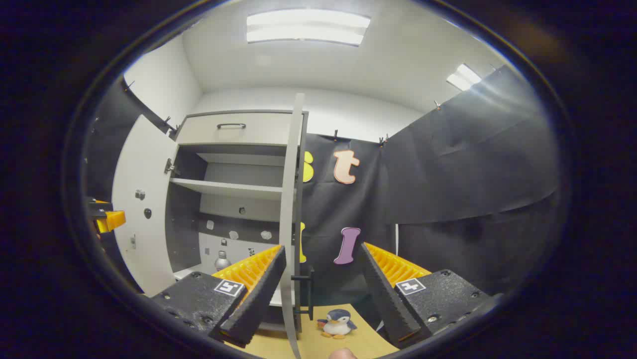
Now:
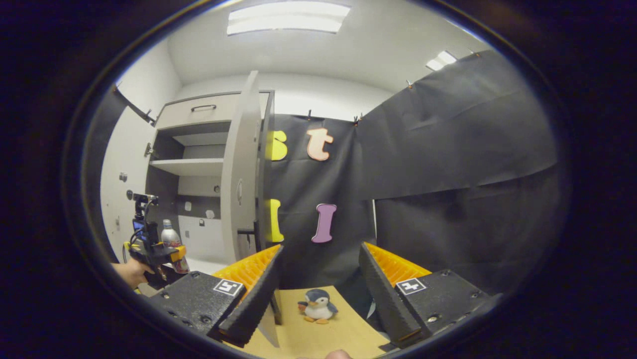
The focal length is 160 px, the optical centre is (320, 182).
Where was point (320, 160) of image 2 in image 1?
[346, 183]
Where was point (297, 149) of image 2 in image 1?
[324, 171]
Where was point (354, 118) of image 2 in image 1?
[380, 140]
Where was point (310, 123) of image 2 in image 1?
[336, 144]
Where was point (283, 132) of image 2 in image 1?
[310, 153]
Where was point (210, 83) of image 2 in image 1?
[232, 95]
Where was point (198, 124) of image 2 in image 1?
[226, 144]
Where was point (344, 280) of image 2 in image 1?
[360, 299]
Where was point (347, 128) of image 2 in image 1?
[373, 150]
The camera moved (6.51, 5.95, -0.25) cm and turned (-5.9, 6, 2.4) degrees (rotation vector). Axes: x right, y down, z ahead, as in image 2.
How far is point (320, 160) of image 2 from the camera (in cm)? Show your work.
In image 1: (346, 183)
Lens distortion: small
Corrected for the turn = (346, 183) rotated by (5.9, -6, -2.4) degrees = (329, 166)
Parallax in x = 329 - 320 = 9 px, too small to triangulate
Depth ≈ 108.5 cm
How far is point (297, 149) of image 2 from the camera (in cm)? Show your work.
In image 1: (324, 171)
Lens distortion: small
Corrected for the turn = (324, 171) rotated by (5.9, -6, -2.4) degrees = (306, 154)
Parallax in x = 306 - 297 = 9 px, too small to triangulate
Depth ≈ 107.3 cm
